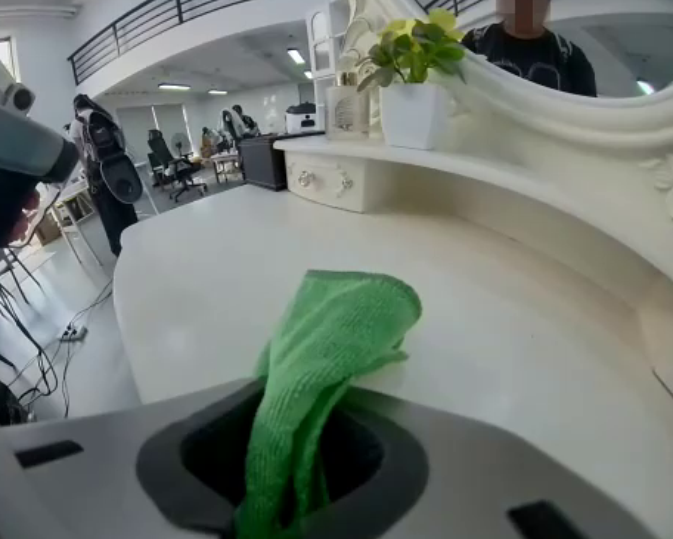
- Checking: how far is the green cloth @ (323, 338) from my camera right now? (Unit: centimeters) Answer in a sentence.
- The estimated depth of the green cloth @ (323, 338) from the camera is 8.1 cm.
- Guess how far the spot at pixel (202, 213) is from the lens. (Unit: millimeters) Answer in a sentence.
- The camera sees the spot at pixel (202, 213) at a depth of 321 mm.
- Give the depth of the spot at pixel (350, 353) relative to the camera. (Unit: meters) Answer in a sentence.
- The spot at pixel (350, 353) lies at roughly 0.076 m from the camera.
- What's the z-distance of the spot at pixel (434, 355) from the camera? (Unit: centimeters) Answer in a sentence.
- Relative to the camera, the spot at pixel (434, 355) sits at a depth of 13.7 cm.
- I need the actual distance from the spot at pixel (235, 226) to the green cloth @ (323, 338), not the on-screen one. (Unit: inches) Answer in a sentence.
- The green cloth @ (323, 338) lies at a distance from the spot at pixel (235, 226) of about 9.8 in.
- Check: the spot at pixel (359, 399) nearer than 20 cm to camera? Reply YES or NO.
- YES.
